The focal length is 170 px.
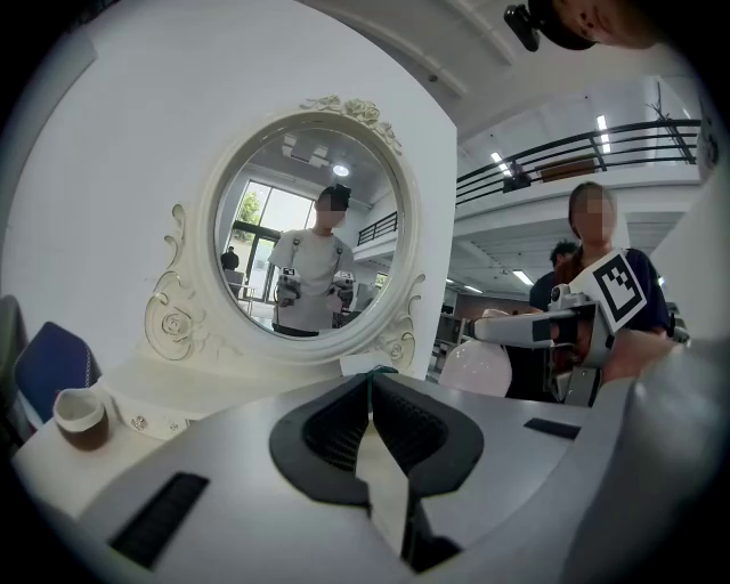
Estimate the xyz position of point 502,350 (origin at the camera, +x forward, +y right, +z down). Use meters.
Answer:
(0.138, 0.132, 0.058)

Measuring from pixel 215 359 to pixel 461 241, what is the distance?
11.944ft

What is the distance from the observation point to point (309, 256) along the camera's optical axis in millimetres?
380

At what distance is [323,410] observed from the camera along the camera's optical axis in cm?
6.4

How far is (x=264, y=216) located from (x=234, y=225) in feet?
0.214

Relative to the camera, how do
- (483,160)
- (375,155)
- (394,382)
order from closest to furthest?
(394,382) → (375,155) → (483,160)

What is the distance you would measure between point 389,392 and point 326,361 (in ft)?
1.018

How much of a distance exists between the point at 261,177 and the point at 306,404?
436 millimetres

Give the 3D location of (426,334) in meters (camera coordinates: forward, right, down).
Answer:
(0.543, 0.194, 0.145)

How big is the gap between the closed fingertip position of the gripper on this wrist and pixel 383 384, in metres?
0.020

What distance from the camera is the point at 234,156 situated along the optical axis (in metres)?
0.240

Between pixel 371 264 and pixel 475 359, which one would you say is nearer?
pixel 475 359

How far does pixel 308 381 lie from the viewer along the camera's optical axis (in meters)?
0.353

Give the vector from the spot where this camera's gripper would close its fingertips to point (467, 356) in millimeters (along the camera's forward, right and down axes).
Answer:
(40, 90, 11)

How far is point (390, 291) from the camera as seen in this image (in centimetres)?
43.7

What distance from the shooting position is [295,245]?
14.33 inches

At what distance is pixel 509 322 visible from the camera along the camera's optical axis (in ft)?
0.431

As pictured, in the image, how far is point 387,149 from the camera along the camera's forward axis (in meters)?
0.397

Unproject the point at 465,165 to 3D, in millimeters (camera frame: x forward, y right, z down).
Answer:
(2907, 2107, -2680)

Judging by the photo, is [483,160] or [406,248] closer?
[406,248]

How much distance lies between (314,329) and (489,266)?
4.741 meters

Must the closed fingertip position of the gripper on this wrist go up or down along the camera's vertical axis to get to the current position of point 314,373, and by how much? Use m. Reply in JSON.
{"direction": "down", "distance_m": 0.133}

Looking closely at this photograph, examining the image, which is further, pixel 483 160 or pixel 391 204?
pixel 483 160

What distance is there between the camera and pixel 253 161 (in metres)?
0.287

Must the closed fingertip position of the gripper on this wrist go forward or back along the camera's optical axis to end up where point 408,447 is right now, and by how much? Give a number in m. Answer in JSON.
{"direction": "back", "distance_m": 0.041}

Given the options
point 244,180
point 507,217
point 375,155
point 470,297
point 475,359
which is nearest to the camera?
point 475,359

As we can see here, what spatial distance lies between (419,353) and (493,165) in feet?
12.136
